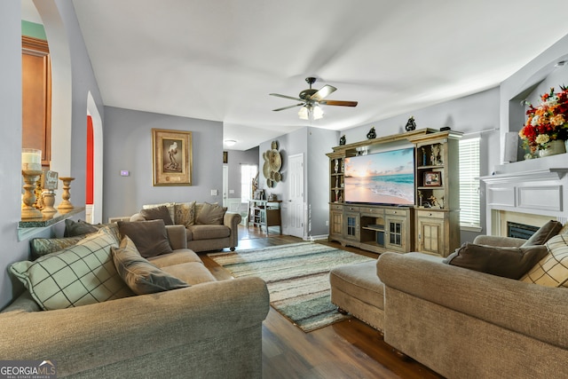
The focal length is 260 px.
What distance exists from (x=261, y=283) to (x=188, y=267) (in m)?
1.26

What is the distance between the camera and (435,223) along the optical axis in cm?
399

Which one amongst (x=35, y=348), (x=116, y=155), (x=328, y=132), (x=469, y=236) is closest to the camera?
(x=35, y=348)

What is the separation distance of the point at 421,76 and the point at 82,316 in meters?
3.94

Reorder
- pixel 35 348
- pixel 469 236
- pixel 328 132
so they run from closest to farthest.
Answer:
1. pixel 35 348
2. pixel 469 236
3. pixel 328 132

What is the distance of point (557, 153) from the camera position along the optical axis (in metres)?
2.46

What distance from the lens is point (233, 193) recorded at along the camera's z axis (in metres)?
9.17

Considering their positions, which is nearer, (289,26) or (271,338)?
(271,338)

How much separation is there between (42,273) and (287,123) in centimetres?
520

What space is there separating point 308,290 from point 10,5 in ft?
9.59

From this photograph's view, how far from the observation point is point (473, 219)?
3.99 m

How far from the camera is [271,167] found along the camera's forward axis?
23.9 ft

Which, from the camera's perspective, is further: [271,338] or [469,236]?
[469,236]

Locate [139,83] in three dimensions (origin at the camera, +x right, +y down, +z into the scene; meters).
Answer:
(-2.01, -1.47, 3.68)

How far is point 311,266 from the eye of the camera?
381 cm

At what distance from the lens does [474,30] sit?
239 cm

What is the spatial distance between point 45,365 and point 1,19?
1.21 metres

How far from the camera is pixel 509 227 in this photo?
3250 millimetres

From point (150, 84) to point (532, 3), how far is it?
4.14 m

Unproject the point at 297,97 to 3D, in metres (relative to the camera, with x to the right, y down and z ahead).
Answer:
(0.21, -1.43, 4.10)

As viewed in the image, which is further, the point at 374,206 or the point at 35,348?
the point at 374,206

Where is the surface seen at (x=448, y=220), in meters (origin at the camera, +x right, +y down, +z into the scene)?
(2.40, 0.45, 3.85)

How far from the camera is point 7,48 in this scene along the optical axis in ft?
3.36
